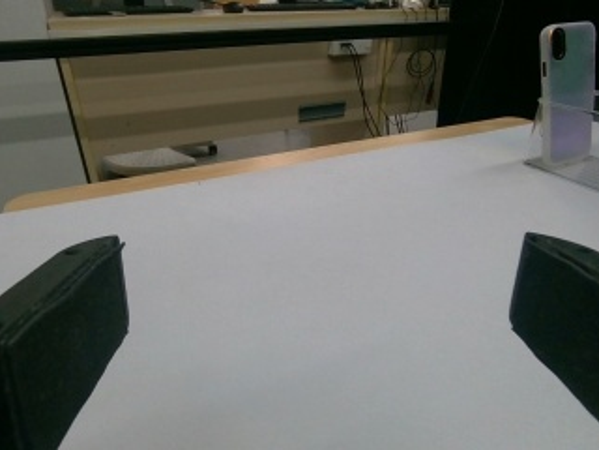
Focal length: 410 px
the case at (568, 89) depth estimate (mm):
452
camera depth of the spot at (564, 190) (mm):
420
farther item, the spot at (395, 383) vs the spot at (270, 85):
spot at (270, 85)
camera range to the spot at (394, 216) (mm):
369
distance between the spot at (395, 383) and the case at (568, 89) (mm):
410
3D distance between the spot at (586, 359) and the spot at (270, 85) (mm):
1537
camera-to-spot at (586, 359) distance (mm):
79
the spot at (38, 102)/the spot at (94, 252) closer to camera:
spot at (94, 252)
